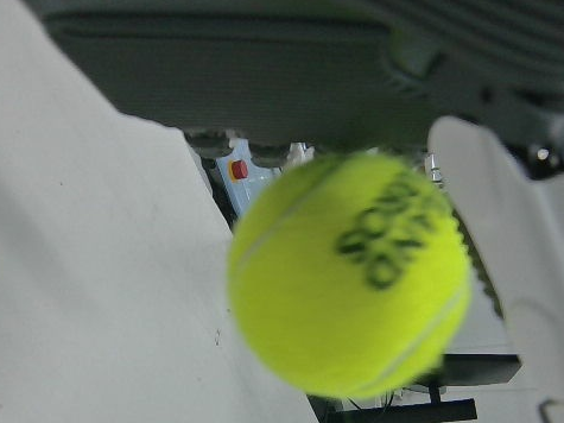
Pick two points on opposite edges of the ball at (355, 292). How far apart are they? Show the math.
Real size ≈ 8.0 cm
Endpoints: (301, 164), (396, 389)
Size in the image = √((396 - 301)² + (389 - 164)²) = 244 px
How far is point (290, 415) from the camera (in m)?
0.81
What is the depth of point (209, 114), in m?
0.11
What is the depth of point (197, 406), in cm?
55.8
